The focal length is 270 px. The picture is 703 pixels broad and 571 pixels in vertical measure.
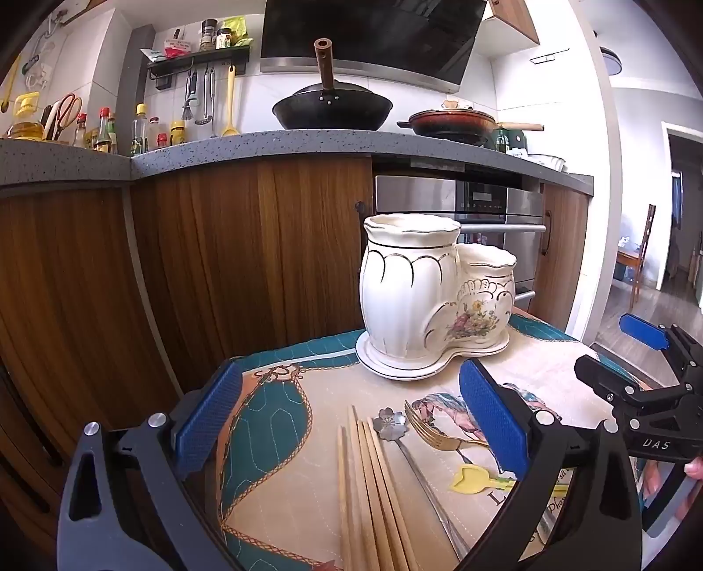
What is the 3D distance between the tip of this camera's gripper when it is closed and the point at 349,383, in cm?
13.3

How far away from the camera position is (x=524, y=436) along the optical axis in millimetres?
55

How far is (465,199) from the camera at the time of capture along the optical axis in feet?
1.85

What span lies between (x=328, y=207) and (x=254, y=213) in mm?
134

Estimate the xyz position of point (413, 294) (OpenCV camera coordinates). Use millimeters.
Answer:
(50, 5, 203)

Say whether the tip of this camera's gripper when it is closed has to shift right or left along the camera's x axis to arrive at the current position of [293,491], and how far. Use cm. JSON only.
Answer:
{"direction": "left", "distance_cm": 3.7}

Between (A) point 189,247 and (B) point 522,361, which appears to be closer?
(B) point 522,361

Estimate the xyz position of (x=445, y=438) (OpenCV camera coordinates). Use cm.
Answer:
(7.7, 12.0, 18.1)

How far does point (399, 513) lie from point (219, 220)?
0.47 metres

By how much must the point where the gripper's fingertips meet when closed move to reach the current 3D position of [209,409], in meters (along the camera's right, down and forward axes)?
(-0.044, 0.004, -0.058)

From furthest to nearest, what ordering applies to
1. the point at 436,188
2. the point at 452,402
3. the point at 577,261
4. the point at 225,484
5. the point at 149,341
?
the point at 577,261 → the point at 436,188 → the point at 149,341 → the point at 452,402 → the point at 225,484

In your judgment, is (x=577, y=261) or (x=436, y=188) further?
(x=577, y=261)

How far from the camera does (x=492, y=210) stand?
60.0 centimetres

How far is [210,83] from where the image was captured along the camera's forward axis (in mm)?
668

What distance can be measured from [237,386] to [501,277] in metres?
0.24

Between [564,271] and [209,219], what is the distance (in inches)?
46.03

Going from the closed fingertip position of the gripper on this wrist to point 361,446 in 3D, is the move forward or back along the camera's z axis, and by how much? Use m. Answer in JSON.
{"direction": "forward", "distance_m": 0.050}

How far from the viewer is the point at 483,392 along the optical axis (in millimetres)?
84

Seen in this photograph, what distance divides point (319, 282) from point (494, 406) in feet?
1.51

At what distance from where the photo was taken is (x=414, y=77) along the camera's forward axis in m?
0.88

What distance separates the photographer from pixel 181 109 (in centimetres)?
68.7

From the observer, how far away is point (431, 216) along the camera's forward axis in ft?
0.82

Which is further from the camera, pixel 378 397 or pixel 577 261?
pixel 577 261

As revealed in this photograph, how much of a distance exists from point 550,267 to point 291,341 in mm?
887

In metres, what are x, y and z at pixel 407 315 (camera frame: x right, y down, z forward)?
(0.047, 0.022, 0.210)

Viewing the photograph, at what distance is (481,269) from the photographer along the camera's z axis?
22.8cm

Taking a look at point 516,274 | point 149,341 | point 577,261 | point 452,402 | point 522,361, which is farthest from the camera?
point 577,261
